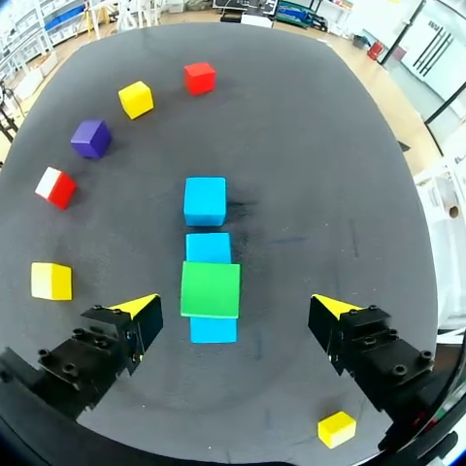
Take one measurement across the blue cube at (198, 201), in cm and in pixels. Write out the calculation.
Actual size: about 3.0 cm
Endpoints: (184, 201), (225, 201)
Size in the image = 225 - 184 = 41 px
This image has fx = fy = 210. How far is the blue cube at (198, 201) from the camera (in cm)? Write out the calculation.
Distance = focal length * actual size / size in the image = 210 * 3.0 / 41 = 15.4 cm
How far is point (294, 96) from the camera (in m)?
0.242
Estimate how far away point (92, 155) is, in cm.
16.5
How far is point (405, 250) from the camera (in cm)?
20.4
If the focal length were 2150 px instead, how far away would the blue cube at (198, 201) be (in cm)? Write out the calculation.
Distance = focal length * actual size / size in the image = 2150 * 3.0 / 41 = 157.3 cm
